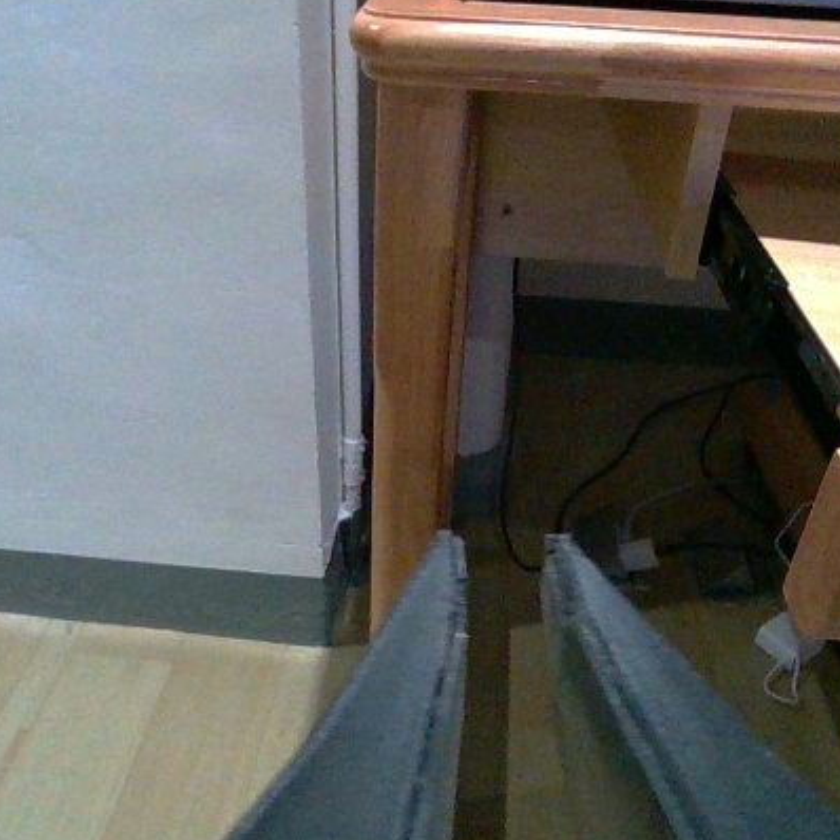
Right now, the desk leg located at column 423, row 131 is 28.7 centimeters from the gripper tips.
